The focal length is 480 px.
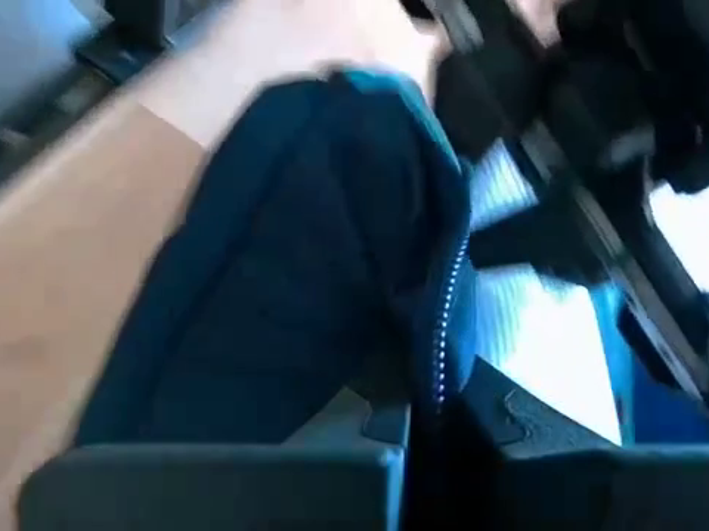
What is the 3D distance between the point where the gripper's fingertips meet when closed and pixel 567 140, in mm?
69

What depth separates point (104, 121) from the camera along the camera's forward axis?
174 mm

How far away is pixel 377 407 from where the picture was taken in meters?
0.067

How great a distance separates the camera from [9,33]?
17.0 centimetres

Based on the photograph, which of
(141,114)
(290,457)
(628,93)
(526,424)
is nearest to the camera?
(290,457)

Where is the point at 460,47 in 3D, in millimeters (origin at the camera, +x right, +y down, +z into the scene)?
(30, -61, 132)

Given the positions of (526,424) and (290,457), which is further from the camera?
(526,424)

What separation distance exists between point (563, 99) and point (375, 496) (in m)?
0.119

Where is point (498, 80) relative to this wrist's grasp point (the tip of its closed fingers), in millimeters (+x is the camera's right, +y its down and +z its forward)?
(24, -70, 20)

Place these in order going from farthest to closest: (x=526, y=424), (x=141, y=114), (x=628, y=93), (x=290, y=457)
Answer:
(x=141, y=114) > (x=628, y=93) > (x=526, y=424) > (x=290, y=457)

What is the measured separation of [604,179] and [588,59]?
0.103 feet

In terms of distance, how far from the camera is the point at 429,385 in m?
0.075

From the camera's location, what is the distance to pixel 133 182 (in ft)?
0.562

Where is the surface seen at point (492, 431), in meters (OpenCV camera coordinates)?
(0.018, 0.021, 0.061)

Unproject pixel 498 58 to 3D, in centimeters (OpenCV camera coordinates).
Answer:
(3.9, -5.6, 12.8)

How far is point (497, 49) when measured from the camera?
128mm

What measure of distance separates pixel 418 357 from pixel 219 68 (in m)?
0.173

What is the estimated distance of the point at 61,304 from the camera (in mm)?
148

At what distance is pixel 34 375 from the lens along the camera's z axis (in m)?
0.139

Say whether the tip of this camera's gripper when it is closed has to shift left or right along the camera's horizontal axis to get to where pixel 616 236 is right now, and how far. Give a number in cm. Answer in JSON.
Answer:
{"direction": "right", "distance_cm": 5.6}

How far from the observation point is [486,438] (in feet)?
0.198

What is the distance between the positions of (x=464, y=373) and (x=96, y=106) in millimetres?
165

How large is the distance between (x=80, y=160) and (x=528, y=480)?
0.171 m

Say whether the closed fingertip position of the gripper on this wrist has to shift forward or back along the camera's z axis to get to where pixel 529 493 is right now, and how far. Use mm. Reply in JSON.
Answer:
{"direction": "back", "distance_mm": 61}

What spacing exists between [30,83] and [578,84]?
0.574 ft

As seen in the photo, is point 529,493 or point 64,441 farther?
point 64,441

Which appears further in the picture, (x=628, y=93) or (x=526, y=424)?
(x=628, y=93)
